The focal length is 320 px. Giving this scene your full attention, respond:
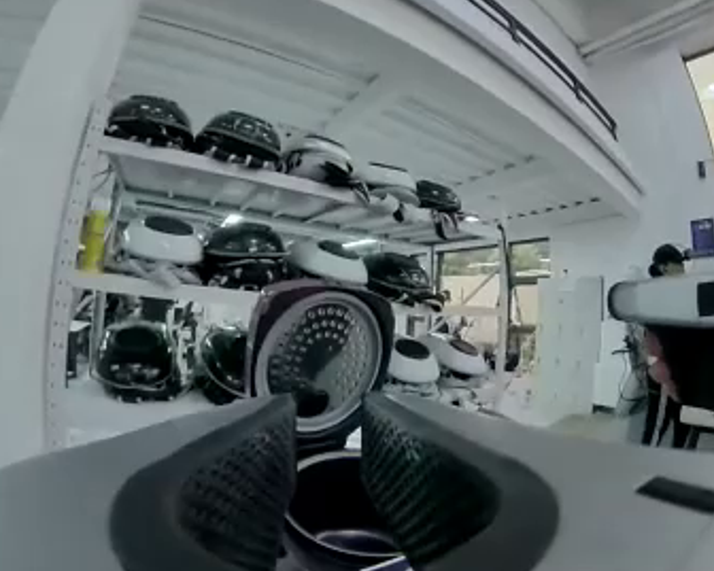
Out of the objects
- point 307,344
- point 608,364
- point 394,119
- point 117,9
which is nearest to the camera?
point 307,344

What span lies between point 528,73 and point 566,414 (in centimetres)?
392.2

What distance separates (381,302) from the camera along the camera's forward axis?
557 mm

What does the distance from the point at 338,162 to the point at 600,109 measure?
170.43 inches

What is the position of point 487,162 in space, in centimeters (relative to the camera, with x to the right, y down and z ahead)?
(140.5, -127.1, 315.6)

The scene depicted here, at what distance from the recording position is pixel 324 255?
122.3 cm

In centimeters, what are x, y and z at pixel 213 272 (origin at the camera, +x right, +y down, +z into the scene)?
(-49.1, -3.7, 104.1)

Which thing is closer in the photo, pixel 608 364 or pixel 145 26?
pixel 145 26

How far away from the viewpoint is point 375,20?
116.7 cm

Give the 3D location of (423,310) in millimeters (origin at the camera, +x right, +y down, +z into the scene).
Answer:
(293, 114, 1417)

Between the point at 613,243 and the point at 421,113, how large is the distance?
342.7cm

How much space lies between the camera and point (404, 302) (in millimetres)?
1351

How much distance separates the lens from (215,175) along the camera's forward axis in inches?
38.85

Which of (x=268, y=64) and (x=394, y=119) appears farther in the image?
(x=394, y=119)

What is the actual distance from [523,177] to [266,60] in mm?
2782

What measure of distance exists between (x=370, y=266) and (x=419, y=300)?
0.28 metres

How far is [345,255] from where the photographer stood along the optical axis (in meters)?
1.26

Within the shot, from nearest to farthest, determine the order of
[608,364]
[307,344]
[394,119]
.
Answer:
[307,344]
[394,119]
[608,364]

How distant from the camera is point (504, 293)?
177.3 cm

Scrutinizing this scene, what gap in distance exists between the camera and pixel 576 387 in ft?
12.41

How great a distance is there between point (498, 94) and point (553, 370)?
12.527ft

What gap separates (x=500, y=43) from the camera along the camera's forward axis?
1.54 metres

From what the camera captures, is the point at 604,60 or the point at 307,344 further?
the point at 604,60
